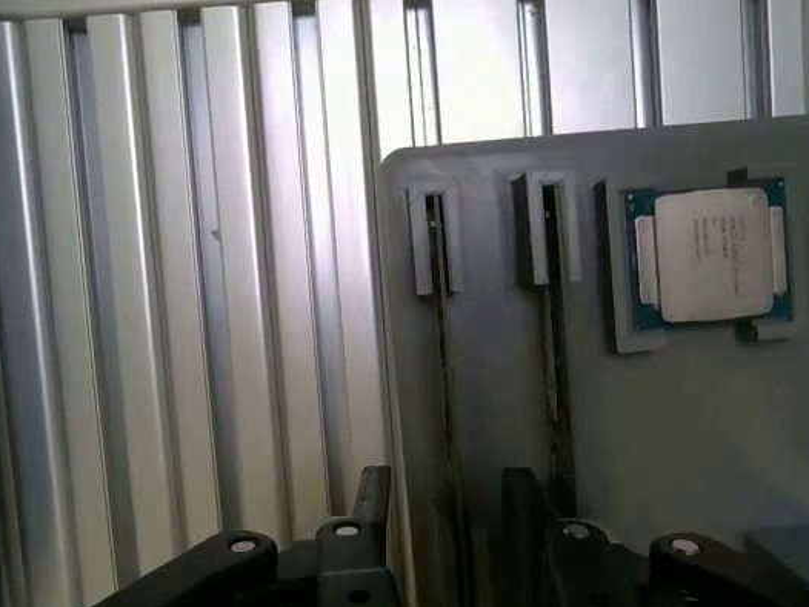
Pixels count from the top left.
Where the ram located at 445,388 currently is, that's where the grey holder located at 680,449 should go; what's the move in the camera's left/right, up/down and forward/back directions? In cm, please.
Left by 8.3 centimetres / up by 2.2 centimetres / back by 0.2 centimetres.
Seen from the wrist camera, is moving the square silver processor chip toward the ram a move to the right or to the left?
Left.
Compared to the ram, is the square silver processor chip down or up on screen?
Up.
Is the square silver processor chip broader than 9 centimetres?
No.
